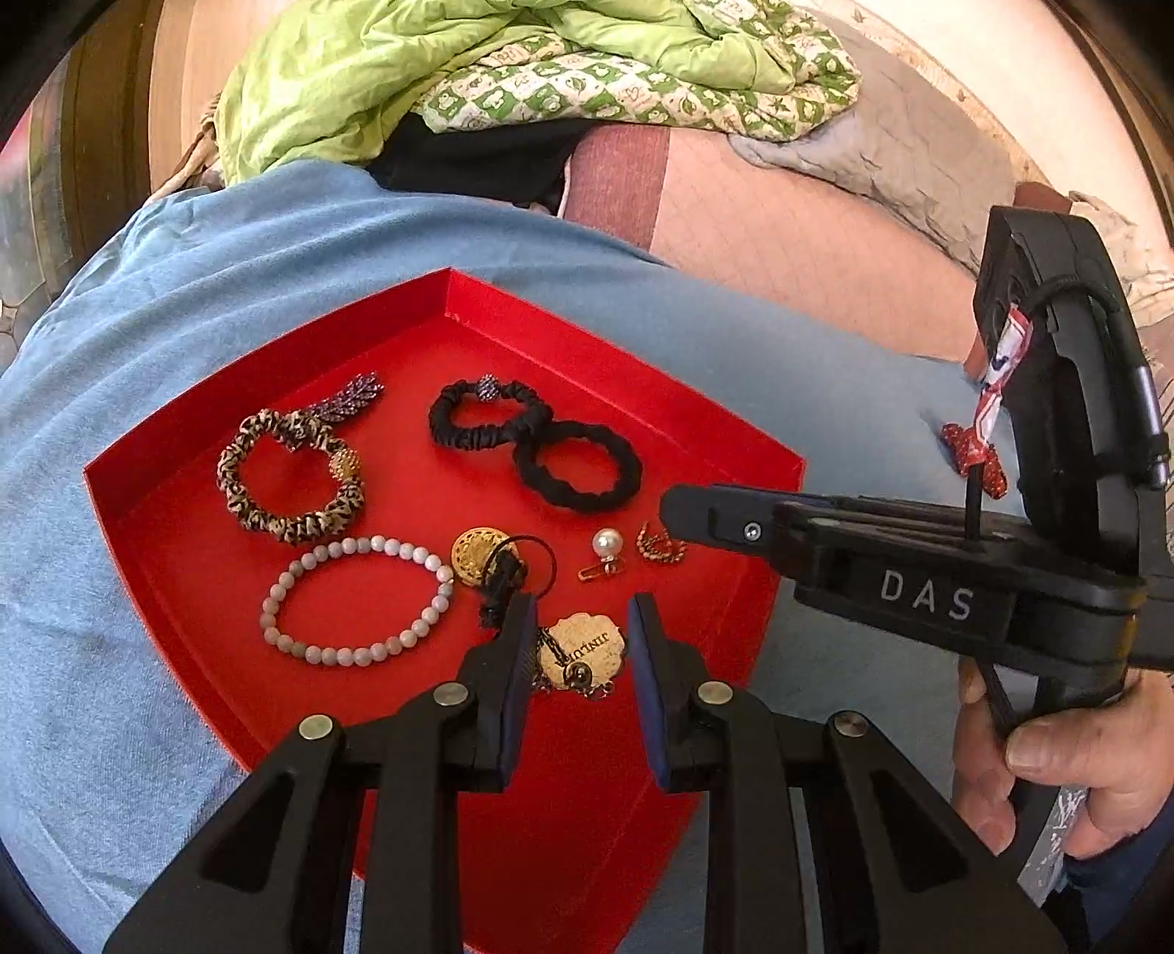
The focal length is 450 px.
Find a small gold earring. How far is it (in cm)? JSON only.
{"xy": [656, 545], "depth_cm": 19.0}
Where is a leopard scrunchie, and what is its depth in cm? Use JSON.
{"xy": [290, 478], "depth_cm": 16.0}
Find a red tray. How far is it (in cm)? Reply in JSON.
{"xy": [219, 410], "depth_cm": 15.3}
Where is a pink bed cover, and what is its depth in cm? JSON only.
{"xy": [793, 227], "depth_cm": 45.6}
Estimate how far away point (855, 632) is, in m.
0.188
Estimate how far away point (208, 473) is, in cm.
14.8
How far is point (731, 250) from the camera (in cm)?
47.5
